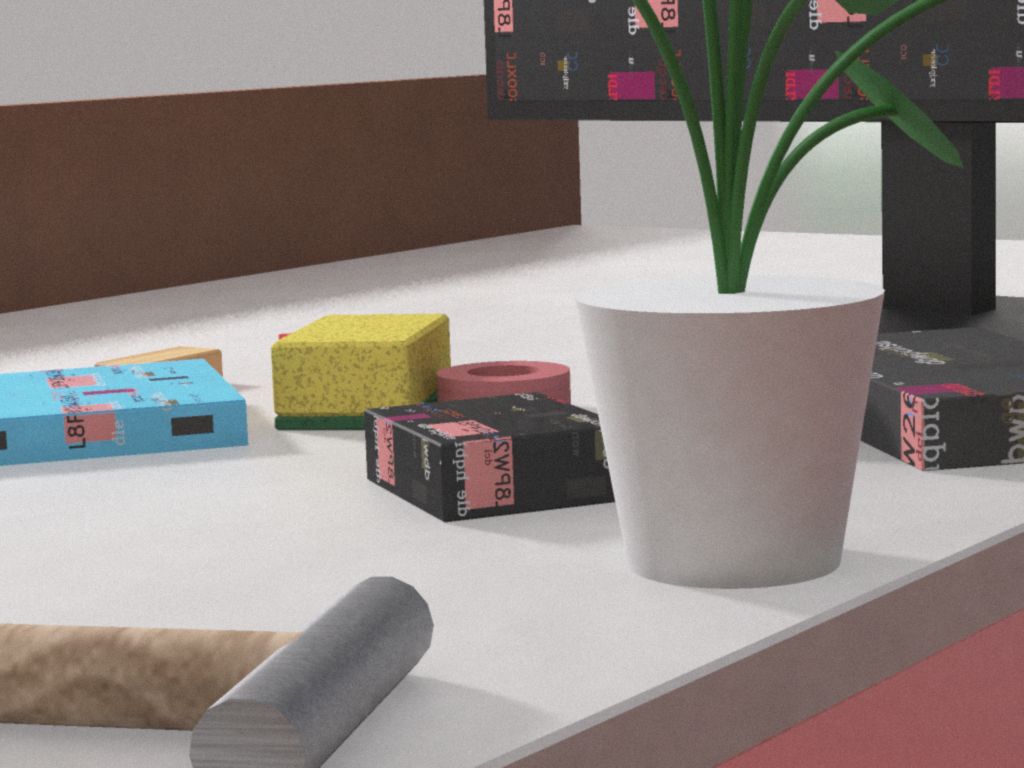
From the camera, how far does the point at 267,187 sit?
5.264 feet

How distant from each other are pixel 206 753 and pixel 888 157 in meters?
0.79

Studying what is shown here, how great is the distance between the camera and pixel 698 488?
67.6 centimetres

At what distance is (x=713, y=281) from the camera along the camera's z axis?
0.73 meters

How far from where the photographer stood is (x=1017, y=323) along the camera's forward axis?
1.16 meters

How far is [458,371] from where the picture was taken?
100.1 cm

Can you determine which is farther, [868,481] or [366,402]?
[366,402]

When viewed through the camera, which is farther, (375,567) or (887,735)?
(887,735)

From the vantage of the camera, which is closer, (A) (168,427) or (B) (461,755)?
(B) (461,755)

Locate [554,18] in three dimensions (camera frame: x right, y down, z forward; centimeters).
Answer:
(2.5, -21.6, 134.2)

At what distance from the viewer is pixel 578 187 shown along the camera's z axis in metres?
1.90

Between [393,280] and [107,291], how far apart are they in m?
0.19

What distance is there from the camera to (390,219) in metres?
1.71

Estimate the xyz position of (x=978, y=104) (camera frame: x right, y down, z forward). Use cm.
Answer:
(23.8, -14.3, 116.1)

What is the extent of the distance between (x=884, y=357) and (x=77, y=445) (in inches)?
13.18

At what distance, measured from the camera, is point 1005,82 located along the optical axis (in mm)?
1148

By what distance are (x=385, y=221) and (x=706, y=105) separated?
1.569 ft
